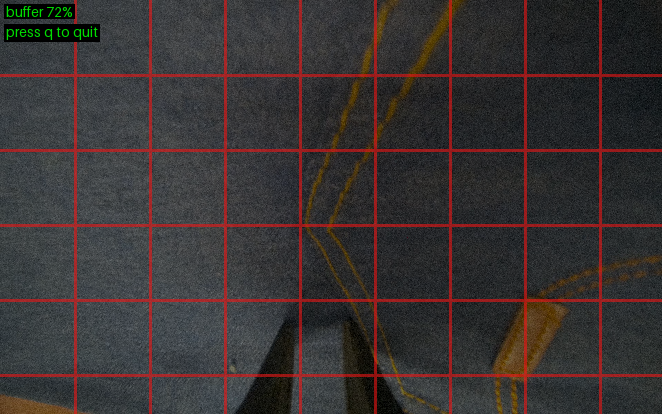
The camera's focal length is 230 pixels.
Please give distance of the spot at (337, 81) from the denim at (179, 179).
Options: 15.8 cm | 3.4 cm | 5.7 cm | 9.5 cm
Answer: 5.7 cm
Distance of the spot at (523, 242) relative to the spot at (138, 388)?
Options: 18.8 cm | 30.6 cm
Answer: 18.8 cm
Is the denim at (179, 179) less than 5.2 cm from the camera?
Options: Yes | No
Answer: No
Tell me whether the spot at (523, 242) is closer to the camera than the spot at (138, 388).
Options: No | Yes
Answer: Yes
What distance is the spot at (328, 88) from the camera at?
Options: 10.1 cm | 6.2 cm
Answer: 6.2 cm
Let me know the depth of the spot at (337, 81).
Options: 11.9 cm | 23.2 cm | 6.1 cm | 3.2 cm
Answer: 6.1 cm
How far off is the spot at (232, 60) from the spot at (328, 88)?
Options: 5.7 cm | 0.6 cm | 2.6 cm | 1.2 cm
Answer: 2.6 cm
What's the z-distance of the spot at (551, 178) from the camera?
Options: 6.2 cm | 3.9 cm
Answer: 6.2 cm
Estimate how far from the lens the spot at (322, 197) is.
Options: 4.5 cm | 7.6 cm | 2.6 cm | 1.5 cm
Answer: 7.6 cm
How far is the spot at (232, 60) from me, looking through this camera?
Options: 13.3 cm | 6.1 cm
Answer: 6.1 cm
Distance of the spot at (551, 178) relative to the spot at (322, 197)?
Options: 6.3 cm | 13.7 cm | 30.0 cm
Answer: 6.3 cm
